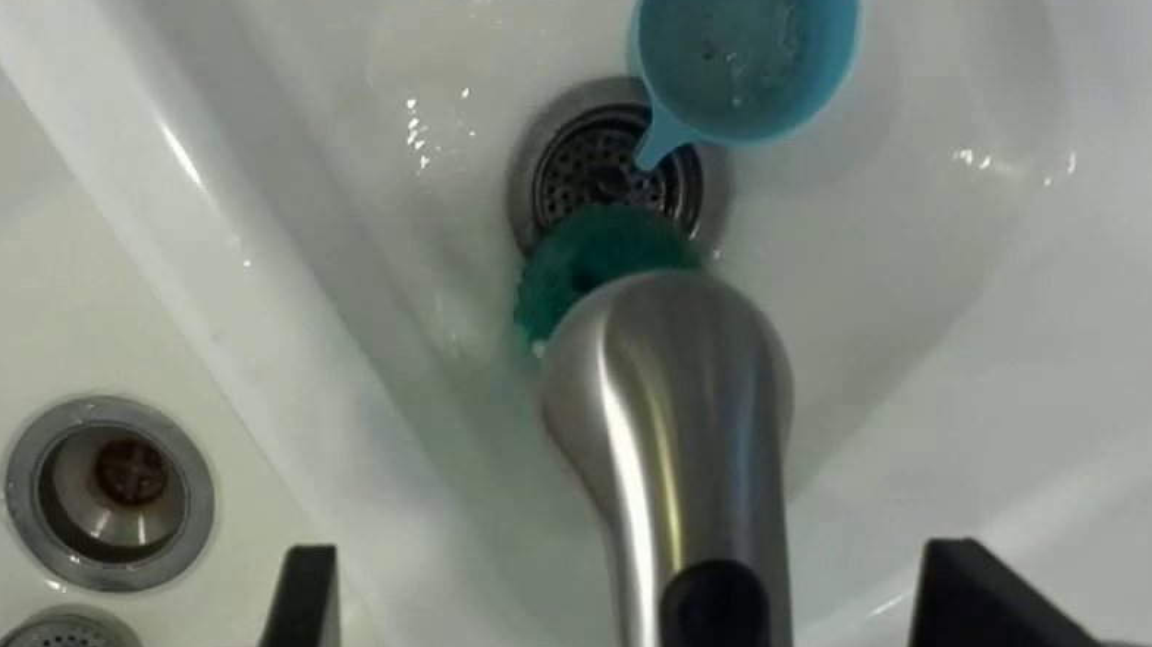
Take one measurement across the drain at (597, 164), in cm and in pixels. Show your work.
Real size ≈ 11.0 cm
Edge pixels: (510, 169), (726, 158)
Size in the image = √((726 − 510)² + (169 − 158)²) = 216 px
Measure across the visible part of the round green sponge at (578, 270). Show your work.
Real size ≈ 8.4 cm
Edge pixels: (517, 304), (668, 223)
Size in the image = √((668 − 517)² + (304 − 223)²) = 171 px
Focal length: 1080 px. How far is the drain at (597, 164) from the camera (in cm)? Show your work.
Depth = focal length × real size / size in the image = 1080 × 11.0 / 216 = 55.0 cm
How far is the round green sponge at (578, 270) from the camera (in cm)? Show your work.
Depth = focal length × real size / size in the image = 1080 × 8.4 / 171 = 53.1 cm
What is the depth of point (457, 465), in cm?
45.9
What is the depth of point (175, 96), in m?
0.37
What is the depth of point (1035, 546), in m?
0.40
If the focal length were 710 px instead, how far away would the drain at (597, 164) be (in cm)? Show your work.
Depth = focal length × real size / size in the image = 710 × 11.0 / 216 = 36.2 cm
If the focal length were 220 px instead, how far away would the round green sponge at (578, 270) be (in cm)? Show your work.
Depth = focal length × real size / size in the image = 220 × 8.4 / 171 = 10.8 cm
